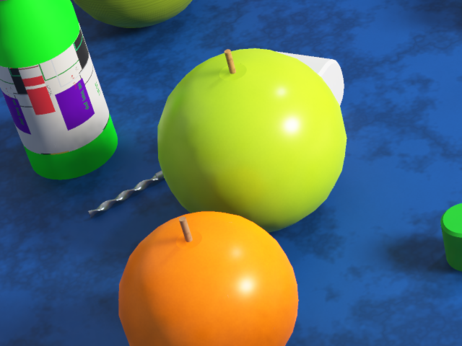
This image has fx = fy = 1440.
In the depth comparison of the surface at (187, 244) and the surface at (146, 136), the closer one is the surface at (187, 244).
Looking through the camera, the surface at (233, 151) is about 551 mm away.
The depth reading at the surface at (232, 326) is 499 mm.
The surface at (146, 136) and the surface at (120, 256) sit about 81 mm from each other.
